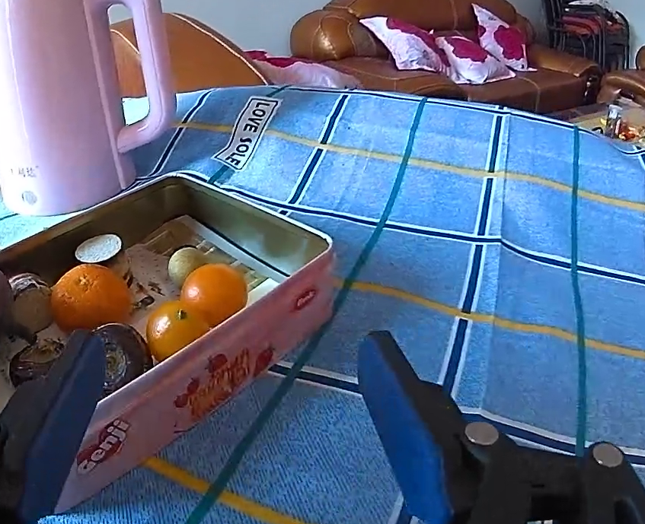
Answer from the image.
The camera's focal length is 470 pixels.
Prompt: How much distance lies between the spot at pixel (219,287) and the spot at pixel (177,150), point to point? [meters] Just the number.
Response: 0.262

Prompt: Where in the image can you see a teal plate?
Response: Teal plate not found.

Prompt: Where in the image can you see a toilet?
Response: No toilet in view.

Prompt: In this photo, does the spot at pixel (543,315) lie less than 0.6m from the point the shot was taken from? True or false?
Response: True.

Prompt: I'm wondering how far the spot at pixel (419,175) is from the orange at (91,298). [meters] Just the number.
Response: 0.280

